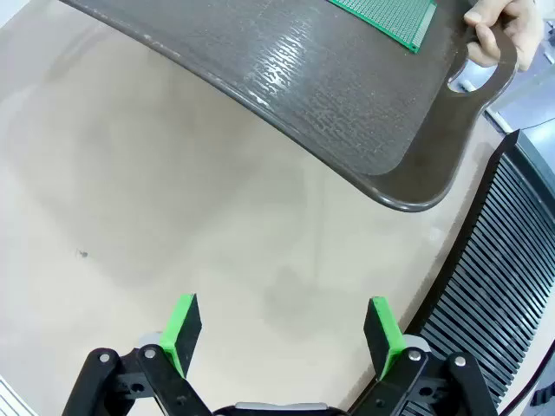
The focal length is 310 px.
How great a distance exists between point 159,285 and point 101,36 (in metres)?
0.281

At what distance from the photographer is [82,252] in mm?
240

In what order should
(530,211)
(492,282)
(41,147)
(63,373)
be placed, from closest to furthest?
(63,373) < (41,147) < (492,282) < (530,211)

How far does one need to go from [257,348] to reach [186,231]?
4.65 inches

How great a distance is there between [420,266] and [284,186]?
156 mm

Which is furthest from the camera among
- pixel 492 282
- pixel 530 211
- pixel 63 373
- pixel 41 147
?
pixel 530 211

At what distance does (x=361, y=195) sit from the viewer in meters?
0.286

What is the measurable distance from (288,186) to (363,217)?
76 millimetres

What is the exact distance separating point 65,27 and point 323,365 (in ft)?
1.556

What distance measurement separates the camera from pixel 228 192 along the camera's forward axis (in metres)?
0.267

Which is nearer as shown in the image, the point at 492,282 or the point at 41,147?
the point at 41,147

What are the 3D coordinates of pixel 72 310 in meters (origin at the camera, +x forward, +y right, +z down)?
(0.230, -0.185, 0.086)

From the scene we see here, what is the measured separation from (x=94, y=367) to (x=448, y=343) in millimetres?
295

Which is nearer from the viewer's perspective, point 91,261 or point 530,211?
point 91,261

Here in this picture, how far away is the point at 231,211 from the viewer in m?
0.265

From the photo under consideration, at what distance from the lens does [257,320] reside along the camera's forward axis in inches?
10.04

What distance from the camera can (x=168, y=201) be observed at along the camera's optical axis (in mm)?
259

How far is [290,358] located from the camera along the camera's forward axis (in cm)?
25.4

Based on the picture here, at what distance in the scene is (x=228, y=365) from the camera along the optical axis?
0.245 meters

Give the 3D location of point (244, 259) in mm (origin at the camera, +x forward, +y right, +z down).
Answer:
(261, -28, 37)

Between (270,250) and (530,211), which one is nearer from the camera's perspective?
(270,250)

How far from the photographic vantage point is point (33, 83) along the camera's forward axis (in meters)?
0.251

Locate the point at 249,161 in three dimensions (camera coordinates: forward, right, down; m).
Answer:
(0.274, -0.025, -0.048)
